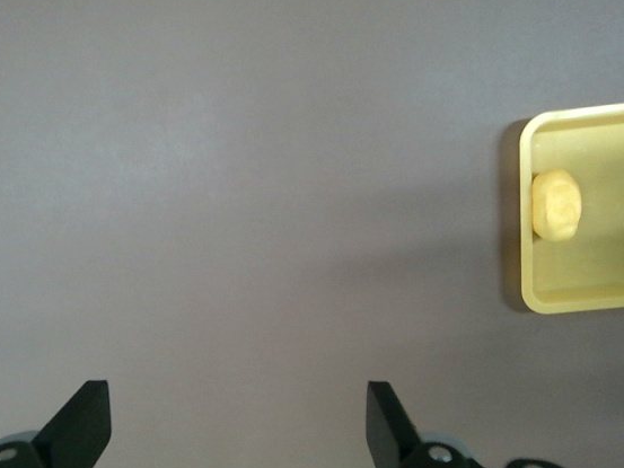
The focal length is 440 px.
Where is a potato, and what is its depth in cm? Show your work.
Position in the image: (556, 203)
Endpoints: (556, 169), (556, 241)
Size in pixels = 241 − 169 = 72 px
Real size ≈ 9.1 cm
Distance from the camera = focal length × real size / size in pixels = 440 × 9.1 / 72 = 55.6 cm
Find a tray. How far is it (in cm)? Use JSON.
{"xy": [572, 298], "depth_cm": 58.8}
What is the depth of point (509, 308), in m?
0.606
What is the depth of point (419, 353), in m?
0.622
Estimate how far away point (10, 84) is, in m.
0.587
